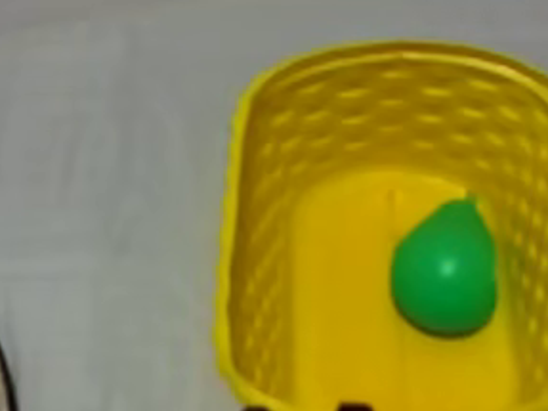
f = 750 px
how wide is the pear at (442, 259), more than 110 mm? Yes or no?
No.
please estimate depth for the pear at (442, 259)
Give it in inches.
Roughly 15.5 in.
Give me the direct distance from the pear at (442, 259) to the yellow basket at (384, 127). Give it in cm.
9.8 cm
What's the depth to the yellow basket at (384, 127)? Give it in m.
0.444 m.
